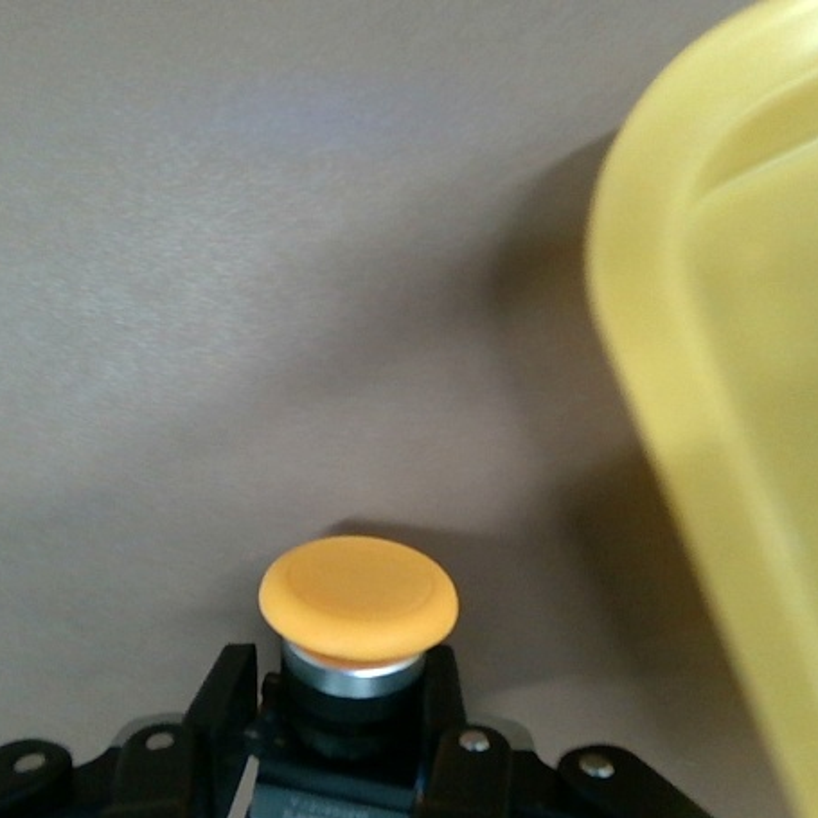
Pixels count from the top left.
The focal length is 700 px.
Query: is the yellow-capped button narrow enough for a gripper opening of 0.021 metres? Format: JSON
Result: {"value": false}
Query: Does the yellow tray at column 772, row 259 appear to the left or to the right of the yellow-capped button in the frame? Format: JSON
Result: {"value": "right"}
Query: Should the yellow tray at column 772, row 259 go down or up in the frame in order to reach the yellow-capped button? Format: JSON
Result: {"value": "down"}
